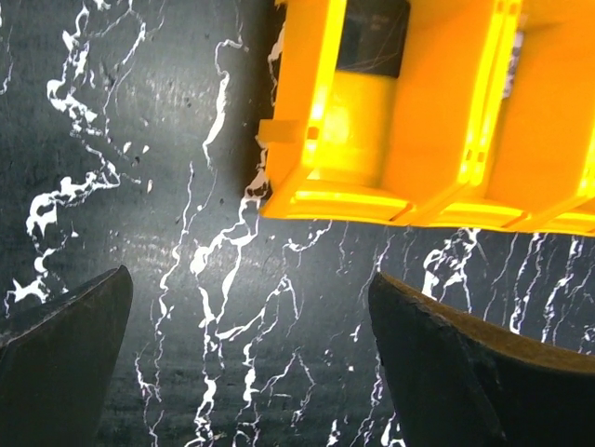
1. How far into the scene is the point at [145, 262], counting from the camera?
266 mm
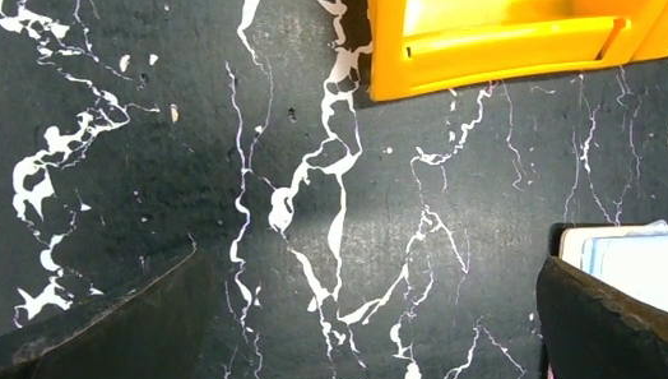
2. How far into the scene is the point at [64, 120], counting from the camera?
243 mm
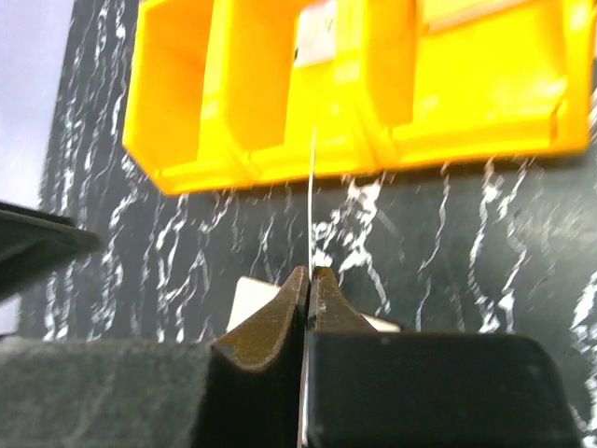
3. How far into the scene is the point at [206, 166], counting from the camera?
359 mm
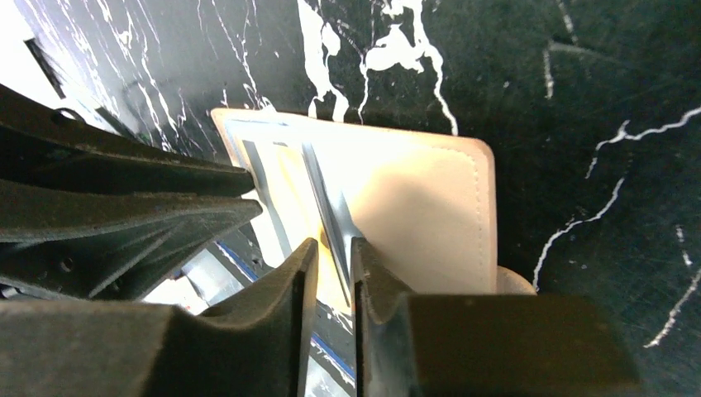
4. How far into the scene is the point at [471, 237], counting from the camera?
102 mm
